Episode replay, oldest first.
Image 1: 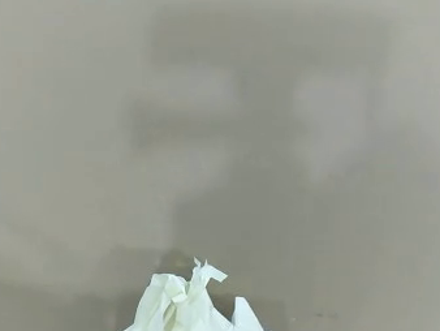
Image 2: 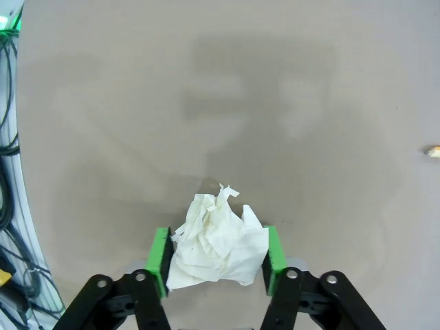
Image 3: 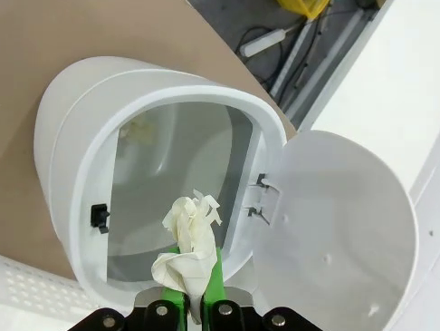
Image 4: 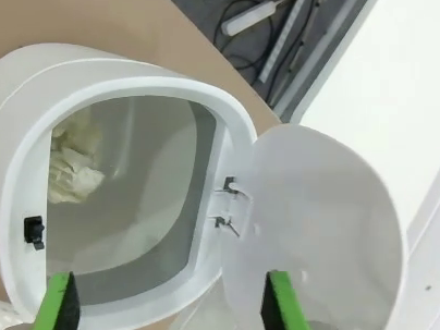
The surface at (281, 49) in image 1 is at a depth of 15.3 centimeters.
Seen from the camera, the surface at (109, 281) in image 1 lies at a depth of 16.1 centimeters.
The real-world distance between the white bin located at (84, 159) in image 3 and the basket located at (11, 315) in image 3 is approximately 16.3 centimeters.
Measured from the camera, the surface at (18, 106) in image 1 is 15.9 centimeters away.
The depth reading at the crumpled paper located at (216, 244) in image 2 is 12.0 centimeters.
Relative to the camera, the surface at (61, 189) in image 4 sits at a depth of 26.1 centimeters.
